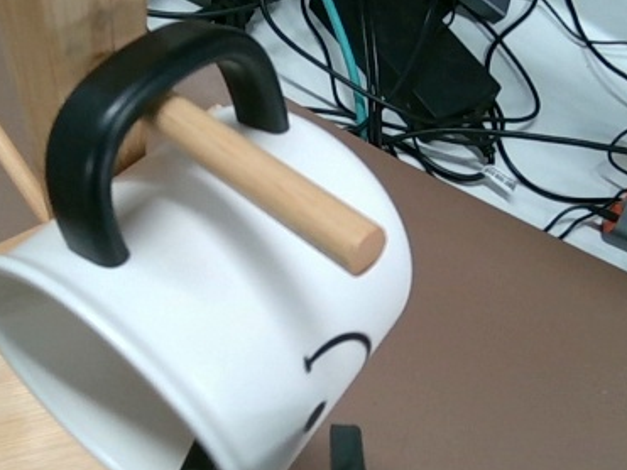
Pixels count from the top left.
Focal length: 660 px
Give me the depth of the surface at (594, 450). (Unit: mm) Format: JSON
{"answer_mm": 463}
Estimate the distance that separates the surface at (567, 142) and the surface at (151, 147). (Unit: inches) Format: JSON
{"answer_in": 20.5}
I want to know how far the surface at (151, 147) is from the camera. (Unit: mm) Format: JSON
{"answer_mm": 167}
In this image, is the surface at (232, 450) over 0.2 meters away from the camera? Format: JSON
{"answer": false}
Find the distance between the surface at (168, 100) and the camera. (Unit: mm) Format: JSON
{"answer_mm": 133}
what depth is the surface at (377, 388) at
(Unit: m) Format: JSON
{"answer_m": 0.451}
